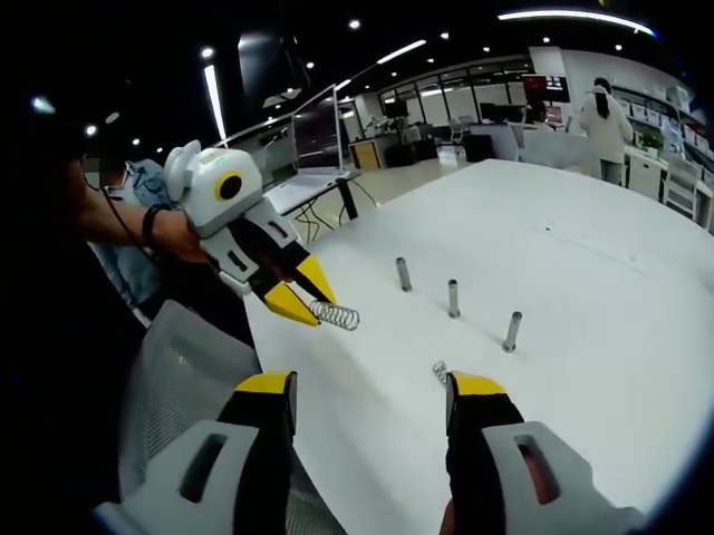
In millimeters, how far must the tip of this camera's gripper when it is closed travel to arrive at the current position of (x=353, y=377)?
157

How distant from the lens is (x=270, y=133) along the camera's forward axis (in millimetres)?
5074

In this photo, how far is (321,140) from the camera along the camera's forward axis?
0.565 meters

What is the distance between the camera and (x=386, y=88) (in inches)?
193.06

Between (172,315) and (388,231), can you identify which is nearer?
(172,315)

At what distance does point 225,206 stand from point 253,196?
0.105 ft

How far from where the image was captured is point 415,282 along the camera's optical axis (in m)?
0.380

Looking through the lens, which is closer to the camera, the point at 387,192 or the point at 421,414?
the point at 421,414

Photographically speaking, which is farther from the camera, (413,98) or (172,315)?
(413,98)

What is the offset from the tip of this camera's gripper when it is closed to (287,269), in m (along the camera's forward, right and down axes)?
(0.079, -0.074, -0.065)

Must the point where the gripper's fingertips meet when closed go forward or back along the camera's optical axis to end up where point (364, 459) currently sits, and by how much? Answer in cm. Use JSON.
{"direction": "forward", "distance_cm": 5.3}

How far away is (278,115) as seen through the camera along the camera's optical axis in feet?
16.062

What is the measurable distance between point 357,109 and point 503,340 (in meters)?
6.743

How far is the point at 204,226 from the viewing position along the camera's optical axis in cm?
16.2

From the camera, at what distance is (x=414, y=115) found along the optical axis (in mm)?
5028

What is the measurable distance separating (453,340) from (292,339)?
238 millimetres

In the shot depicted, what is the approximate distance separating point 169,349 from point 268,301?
0.618 feet

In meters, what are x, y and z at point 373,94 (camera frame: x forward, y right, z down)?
(5.028, 0.199, -4.784)

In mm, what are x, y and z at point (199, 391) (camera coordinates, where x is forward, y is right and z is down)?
(210, -205, 147)

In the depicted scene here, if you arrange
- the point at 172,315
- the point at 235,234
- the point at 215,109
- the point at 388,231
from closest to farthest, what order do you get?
the point at 235,234 < the point at 172,315 < the point at 388,231 < the point at 215,109

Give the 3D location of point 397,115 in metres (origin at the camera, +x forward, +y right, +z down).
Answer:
(4.341, 0.702, -3.455)

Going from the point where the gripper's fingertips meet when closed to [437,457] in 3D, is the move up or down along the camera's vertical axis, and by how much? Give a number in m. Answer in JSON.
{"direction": "down", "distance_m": 0.110}

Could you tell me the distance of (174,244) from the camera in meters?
0.206

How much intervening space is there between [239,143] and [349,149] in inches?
116.30

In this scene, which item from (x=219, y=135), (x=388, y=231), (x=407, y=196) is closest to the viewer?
(x=388, y=231)

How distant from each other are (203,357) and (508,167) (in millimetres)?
1122

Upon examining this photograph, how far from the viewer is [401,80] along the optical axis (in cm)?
464.9
